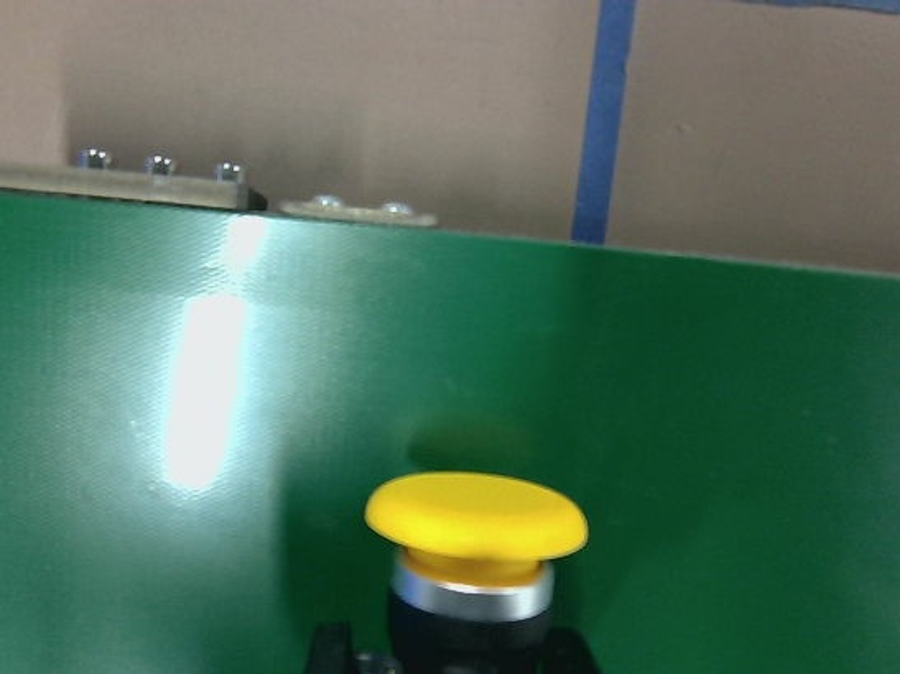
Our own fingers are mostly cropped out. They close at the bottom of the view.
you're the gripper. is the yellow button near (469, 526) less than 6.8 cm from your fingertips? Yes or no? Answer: Yes.
